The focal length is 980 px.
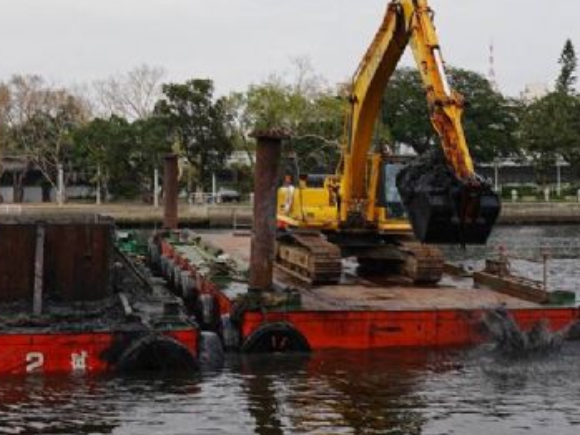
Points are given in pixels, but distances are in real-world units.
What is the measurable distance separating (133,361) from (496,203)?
5961 mm

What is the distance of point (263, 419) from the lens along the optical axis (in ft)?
40.8

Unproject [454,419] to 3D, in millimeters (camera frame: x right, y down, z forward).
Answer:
(2038, 2502, 12468)

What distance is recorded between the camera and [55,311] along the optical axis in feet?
51.8

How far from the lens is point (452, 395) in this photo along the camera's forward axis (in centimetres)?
1365

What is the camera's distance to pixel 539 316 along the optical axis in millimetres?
17026

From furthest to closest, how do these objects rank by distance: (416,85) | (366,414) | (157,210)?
1. (416,85)
2. (157,210)
3. (366,414)

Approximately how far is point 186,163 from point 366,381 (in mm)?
57419

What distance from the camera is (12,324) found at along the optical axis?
14603 mm

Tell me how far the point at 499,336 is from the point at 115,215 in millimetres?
46388

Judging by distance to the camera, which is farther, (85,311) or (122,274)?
(122,274)

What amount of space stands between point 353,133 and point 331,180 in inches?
68.6

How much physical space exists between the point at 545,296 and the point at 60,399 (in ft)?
29.6

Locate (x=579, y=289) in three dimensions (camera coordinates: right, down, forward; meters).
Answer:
(7.72, 1.91, 26.78)

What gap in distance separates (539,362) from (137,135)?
5478cm

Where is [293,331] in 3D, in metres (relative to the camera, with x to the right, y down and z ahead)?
(0.05, 1.83, 15.93)

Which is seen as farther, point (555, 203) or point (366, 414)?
point (555, 203)

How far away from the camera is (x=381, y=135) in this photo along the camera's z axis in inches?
2745

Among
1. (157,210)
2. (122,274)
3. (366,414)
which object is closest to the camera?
(366,414)

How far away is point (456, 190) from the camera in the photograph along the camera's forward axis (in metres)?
15.3

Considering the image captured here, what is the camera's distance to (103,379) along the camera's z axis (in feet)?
46.3

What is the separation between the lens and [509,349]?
16.4m

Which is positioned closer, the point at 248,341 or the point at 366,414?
the point at 366,414
